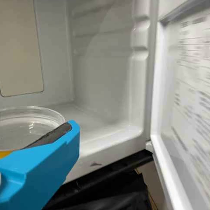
Operator: Tell me the distance between the point at <39, 97> and the open incubator near <106, 83>. Tell me briefly.
Robot: I get 0.185 meters.
Operator: Which one's further back, the point at <112, 12> or the point at <39, 97>? Tell me briefly.
Robot: Farther: the point at <39, 97>
Operator: From the camera, how far is the floor near <84, 120>? Tell me briefly.
Robot: 0.415 meters, roughly.
Operator: Distance between the floor near <84, 120> and the point at <32, 98> please
Tell me briefly.
Robot: It's about 0.154 meters.
Operator: Let me know the depth of the open incubator near <106, 83>. Tell me briefly.
Robot: Looks like 0.404 meters.
Operator: When you look at this picture and think about how far things are from the camera, which would you say is nearer, the point at <132, 62> or the point at <32, 98>? Tell me briefly.
Robot: The point at <132, 62> is in front.
Operator: If you stretched a string from the point at <46, 53> straight to the point at <132, 62>, how long would it be? Tell me briefly.
Robot: Just about 0.230 meters.
Operator: From this vantage point, how far off is the point at <11, 82>? Tell me briefly.
Robot: 0.436 meters, roughly.
